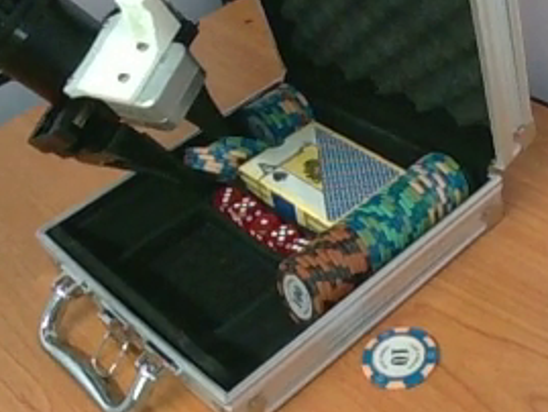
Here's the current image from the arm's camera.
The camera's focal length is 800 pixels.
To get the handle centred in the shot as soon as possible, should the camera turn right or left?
left
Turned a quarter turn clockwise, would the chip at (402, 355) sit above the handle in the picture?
no
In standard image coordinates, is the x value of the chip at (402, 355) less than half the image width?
no
